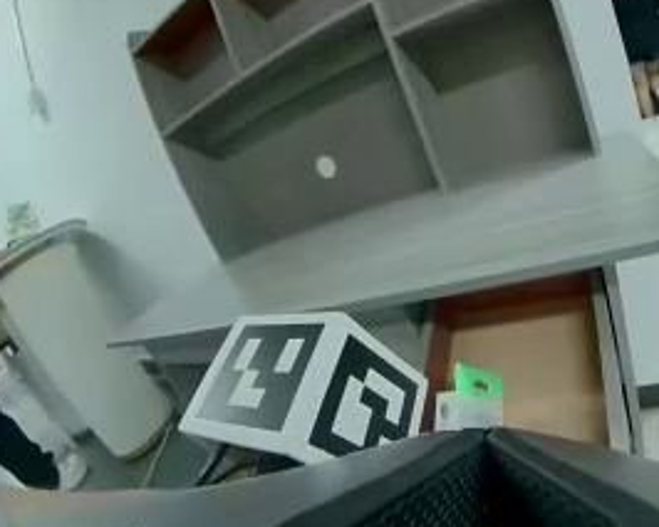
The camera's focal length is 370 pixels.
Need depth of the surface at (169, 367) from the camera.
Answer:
77.1 cm.
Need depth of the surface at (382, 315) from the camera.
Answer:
41.2 cm.
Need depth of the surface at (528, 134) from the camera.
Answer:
56.9 cm.
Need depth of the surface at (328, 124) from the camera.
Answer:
79.3 cm.
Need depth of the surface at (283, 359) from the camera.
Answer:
17.1 cm.
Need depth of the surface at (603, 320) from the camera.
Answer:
25.9 cm.
